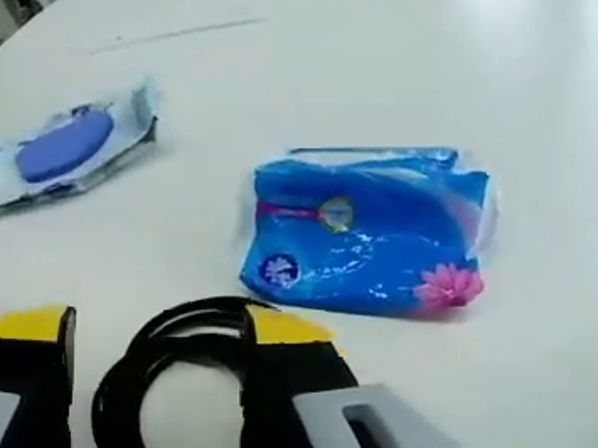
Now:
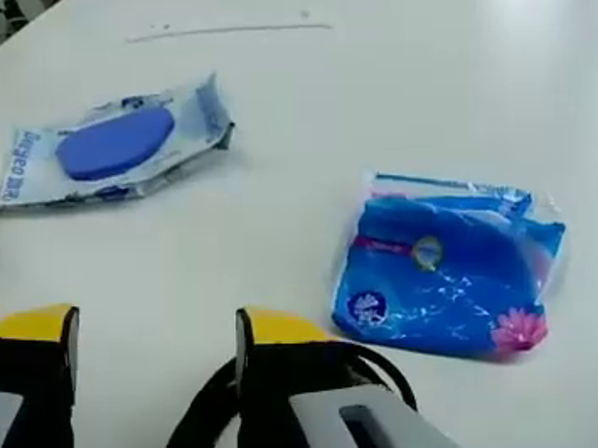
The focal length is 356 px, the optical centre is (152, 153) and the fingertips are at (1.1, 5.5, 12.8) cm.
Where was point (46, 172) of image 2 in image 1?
[5, 178]
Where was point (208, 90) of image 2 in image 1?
[143, 91]
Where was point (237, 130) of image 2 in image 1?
[161, 123]
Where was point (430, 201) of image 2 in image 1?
[340, 165]
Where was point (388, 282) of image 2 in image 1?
[298, 245]
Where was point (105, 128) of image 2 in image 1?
[56, 135]
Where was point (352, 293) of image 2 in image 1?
[263, 258]
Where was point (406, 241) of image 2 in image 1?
[313, 205]
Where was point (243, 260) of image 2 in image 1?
[166, 240]
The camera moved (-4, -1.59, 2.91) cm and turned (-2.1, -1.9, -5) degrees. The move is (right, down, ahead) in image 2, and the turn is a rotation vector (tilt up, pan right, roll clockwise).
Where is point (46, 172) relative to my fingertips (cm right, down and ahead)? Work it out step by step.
Match in image 1: (5, 178)
Lens distortion: too large to triangulate
Depth ~ 30.9 cm
Right of the camera ~ -9.5 cm
Down from the camera ~ 1.7 cm
From the fingertips = (right, down, depth) - fingertips = (-9.5, 1.7, 30.9) - (1.1, 5.5, 12.8) = (-10.6, -3.8, 18.1) cm
Between the fingers? no
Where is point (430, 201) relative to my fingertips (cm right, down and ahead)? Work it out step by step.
Match in image 1: (340, 165)
Lens distortion: too large to triangulate
Depth ~ 13.5 cm
Right of the camera ~ 13.7 cm
Down from the camera ~ 2.3 cm
From the fingertips = (right, down, depth) - fingertips = (13.7, 2.3, 13.5) - (1.1, 5.5, 12.8) = (12.6, -3.2, 0.7) cm
Between the fingers? no
